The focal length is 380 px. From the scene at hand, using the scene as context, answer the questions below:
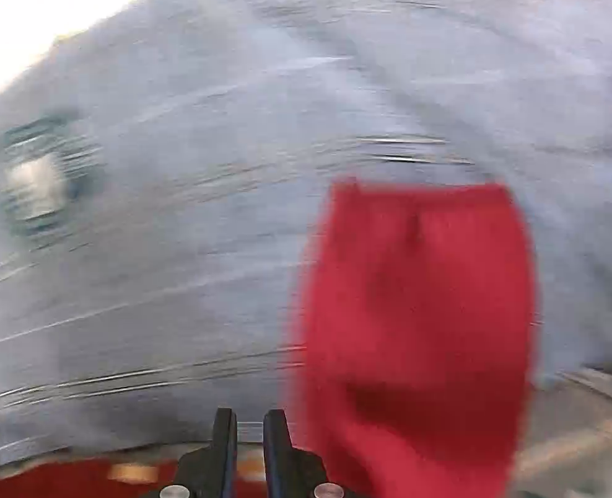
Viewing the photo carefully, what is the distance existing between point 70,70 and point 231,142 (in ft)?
0.628

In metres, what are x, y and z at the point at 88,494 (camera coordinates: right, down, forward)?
(-0.230, 0.260, 0.299)

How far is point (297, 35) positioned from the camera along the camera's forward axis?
28.0 cm

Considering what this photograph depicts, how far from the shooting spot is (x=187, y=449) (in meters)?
0.358

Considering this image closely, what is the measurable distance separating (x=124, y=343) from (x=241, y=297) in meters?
0.132

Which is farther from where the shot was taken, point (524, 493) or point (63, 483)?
point (63, 483)

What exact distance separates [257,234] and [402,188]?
4.77 inches

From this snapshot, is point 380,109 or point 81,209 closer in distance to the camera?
point 380,109

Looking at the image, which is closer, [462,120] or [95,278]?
[462,120]

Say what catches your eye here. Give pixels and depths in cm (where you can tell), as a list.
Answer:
- red sleeve (416, 342)
- pillow (207, 204): 31.0 cm

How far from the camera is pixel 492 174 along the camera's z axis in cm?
27.7

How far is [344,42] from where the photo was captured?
27.7 centimetres

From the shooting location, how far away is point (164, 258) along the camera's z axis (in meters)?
0.321

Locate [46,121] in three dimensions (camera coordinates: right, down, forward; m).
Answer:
(-0.252, -0.143, 0.308)

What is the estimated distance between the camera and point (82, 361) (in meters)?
0.339

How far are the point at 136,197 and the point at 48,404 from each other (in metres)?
0.276

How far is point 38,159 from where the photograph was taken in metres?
0.314

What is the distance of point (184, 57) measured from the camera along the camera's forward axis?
29.0cm
